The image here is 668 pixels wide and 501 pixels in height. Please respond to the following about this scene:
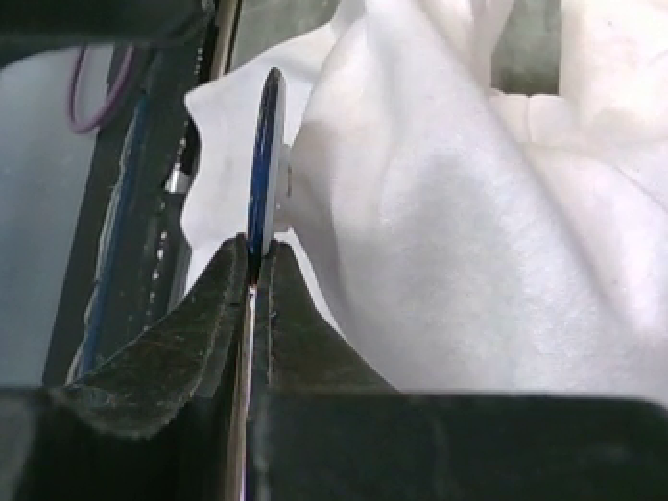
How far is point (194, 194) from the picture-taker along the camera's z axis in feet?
1.399

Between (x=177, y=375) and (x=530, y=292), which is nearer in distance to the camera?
(x=177, y=375)

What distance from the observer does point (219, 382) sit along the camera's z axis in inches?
3.25

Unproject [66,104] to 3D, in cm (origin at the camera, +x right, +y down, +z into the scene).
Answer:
(-22.8, -12.4, 62.1)

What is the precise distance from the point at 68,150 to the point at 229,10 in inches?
7.86

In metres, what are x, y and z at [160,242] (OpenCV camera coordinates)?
(-0.106, -0.005, 0.457)

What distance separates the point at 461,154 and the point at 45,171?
1.712ft

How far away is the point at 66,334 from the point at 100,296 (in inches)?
1.72

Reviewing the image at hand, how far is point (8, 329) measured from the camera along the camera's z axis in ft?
1.912

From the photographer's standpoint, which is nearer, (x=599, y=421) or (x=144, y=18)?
(x=599, y=421)

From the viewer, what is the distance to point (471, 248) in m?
0.169

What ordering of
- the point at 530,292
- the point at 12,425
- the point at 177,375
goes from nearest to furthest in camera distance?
the point at 12,425
the point at 177,375
the point at 530,292

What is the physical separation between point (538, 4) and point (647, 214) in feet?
0.523

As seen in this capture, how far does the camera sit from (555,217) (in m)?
0.166

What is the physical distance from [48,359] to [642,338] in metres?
0.439

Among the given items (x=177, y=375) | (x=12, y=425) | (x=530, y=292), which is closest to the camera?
(x=12, y=425)

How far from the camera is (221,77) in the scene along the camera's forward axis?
0.471m

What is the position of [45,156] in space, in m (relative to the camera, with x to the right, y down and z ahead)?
(-0.247, -0.080, 0.626)

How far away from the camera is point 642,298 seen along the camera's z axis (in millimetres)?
164

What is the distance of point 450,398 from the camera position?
3.6 cm

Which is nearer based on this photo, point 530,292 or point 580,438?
point 580,438

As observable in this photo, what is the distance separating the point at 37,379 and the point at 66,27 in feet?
1.292

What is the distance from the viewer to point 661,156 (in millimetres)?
178
